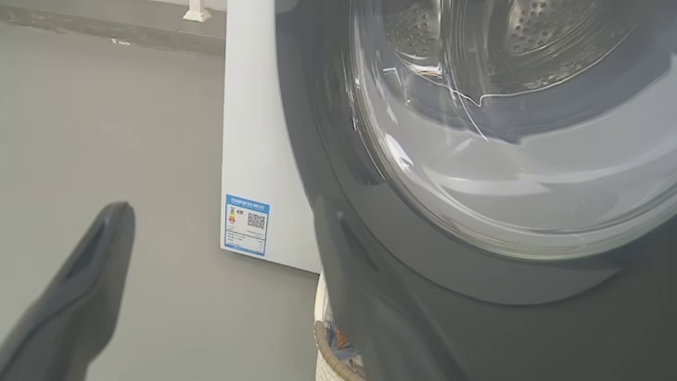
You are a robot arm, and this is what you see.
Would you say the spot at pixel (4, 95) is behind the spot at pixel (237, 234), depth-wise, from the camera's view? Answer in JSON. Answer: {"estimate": true}
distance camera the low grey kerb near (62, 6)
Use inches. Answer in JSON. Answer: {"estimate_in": 46.1}
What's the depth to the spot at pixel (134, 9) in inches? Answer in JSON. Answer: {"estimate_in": 47.4}
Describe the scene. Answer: A white washing machine with a dark-rimmed, clear round door is seen close up against a plain grey surface. A blue and white label is stuck on its white panel, and part of a light-coloured basket shows below. Two dark gripper fingers reach in from the bottom of the view.
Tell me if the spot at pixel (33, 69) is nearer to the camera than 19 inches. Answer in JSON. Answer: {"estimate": false}
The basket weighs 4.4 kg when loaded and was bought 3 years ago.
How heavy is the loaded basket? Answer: The loaded basket weighs 4.4 kg.
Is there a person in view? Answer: No, there is no person in view.
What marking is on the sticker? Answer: A black-and-white QR code
